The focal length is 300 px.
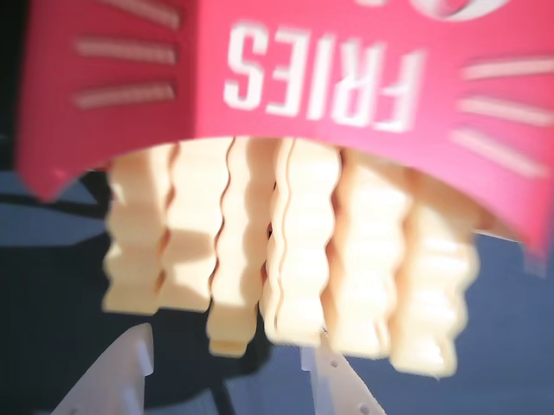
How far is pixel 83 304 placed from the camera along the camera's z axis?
12.7 centimetres

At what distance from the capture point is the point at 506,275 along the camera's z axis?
0.427 feet

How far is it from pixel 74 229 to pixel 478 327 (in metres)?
0.178

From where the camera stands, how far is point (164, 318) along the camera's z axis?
0.424 ft

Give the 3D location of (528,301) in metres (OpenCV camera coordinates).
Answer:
(0.123, 0.033, 0.132)

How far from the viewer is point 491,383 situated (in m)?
0.139

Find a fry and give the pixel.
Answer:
(235,258)

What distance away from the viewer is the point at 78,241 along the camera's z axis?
123 millimetres

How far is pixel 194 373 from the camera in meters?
0.134

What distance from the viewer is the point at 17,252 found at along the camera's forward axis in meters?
0.122

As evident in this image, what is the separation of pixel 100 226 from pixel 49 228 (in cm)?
2.0

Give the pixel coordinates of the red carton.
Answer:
(286,70)

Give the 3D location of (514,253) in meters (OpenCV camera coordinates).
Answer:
(0.112, 0.011, 0.129)

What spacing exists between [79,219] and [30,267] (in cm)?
2.9

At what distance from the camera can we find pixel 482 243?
128 mm
